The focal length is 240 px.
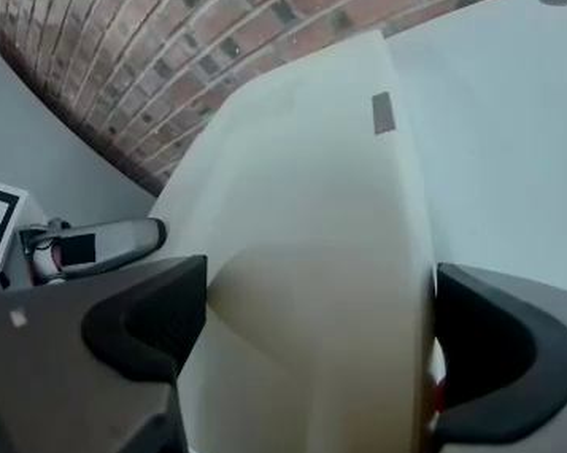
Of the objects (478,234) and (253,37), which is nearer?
(478,234)

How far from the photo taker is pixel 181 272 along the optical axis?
9.0 cm

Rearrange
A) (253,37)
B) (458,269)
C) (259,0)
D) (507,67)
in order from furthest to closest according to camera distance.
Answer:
(253,37) → (259,0) → (507,67) → (458,269)

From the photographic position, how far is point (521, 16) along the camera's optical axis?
122 mm

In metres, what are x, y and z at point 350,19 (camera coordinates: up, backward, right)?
(0.303, -0.260, 0.093)

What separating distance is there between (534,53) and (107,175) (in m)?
1.04

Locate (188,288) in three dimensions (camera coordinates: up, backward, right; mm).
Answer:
(-25, -95, -37)

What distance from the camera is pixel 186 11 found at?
297 mm

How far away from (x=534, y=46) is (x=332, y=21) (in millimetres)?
280

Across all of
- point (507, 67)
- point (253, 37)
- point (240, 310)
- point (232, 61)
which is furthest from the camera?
point (232, 61)

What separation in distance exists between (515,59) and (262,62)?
385 mm

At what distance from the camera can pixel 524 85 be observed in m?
0.12

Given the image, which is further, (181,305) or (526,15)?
(526,15)

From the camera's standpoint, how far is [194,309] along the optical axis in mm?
101

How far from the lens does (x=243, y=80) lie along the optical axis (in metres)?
0.41

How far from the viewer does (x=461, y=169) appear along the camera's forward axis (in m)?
0.15

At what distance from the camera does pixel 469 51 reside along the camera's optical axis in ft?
0.55

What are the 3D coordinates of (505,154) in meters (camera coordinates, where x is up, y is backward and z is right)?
(0.041, -0.125, 0.161)

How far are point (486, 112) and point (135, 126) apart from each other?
78.8 centimetres

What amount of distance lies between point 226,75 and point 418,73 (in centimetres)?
35.8

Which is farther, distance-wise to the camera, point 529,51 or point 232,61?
point 232,61

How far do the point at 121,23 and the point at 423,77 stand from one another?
560mm

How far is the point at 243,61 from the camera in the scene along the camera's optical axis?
14.48 inches
